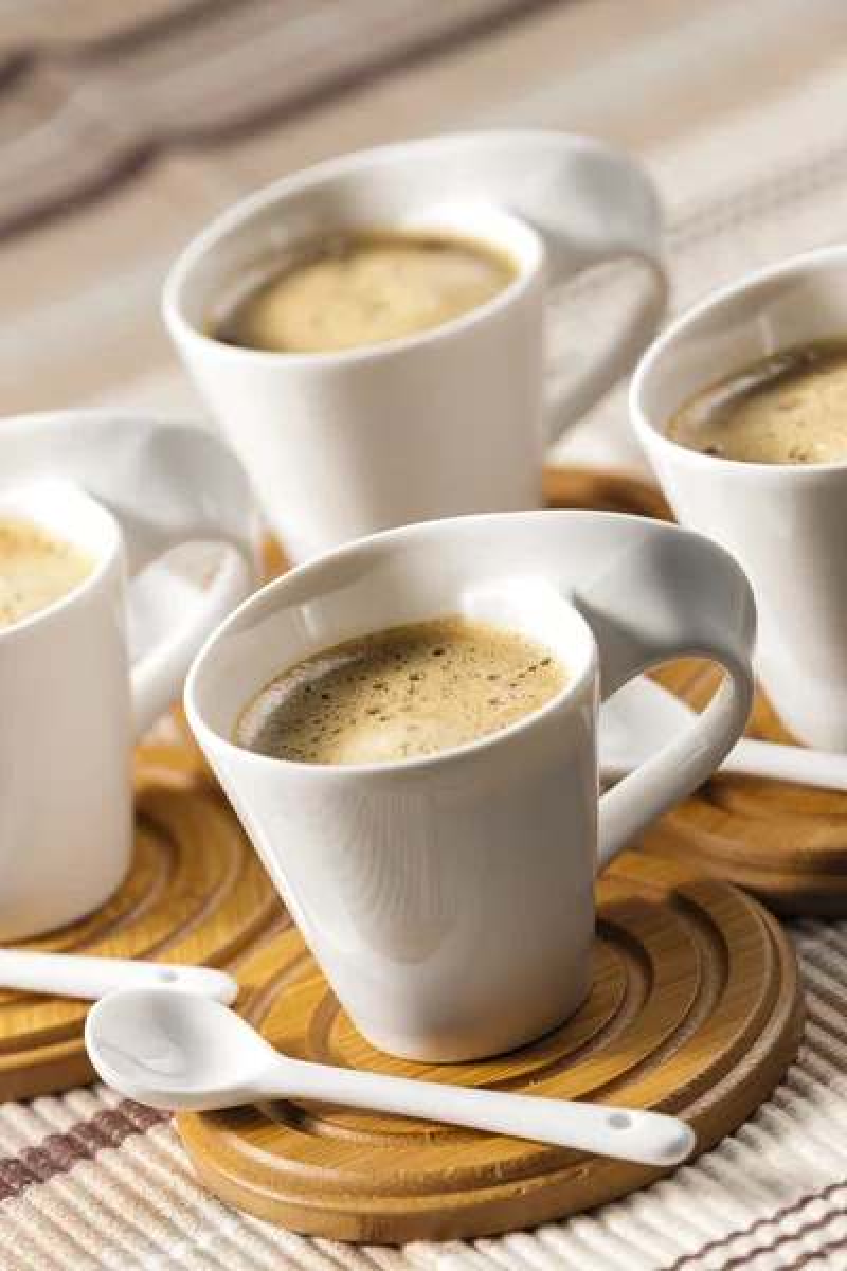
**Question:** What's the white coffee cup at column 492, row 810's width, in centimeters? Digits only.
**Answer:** 10.3

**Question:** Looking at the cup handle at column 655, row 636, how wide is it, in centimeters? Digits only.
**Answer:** 2.9

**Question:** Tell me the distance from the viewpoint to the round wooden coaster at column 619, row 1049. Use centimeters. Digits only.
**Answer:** 65.0

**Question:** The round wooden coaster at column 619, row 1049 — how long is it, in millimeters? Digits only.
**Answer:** 116

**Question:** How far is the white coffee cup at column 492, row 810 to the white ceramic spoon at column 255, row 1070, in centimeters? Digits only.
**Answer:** 7.3

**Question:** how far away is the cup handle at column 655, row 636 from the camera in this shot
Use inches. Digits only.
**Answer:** 25.3

